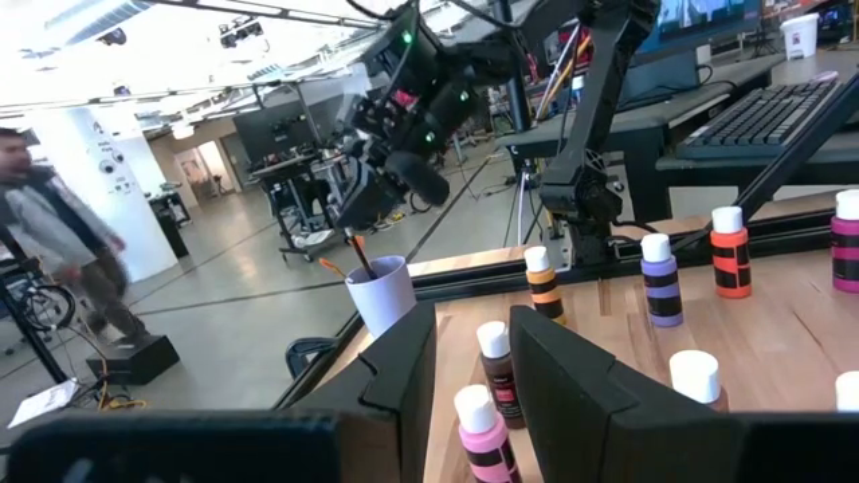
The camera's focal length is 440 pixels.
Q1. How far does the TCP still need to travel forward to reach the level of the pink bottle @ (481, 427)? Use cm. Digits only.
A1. 14.2

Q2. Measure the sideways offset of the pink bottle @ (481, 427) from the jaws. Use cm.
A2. 2.2 right

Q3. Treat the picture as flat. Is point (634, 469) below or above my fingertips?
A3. below

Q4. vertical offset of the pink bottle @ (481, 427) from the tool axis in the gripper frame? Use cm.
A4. 16.4 down

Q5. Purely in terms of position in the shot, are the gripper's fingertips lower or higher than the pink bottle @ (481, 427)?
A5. higher

